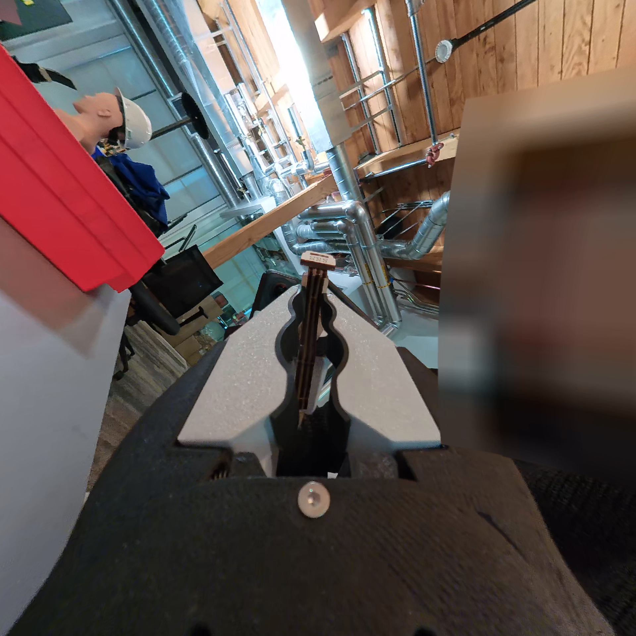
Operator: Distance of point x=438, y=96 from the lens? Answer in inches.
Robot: 92.7 inches
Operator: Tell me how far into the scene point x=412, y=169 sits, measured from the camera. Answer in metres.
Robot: 2.984 metres
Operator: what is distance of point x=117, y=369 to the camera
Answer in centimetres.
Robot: 206.3 centimetres
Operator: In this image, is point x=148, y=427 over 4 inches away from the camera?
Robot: no
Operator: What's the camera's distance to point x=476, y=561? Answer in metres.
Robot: 0.043 metres
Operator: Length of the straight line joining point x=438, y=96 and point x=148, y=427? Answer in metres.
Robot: 3.224 metres
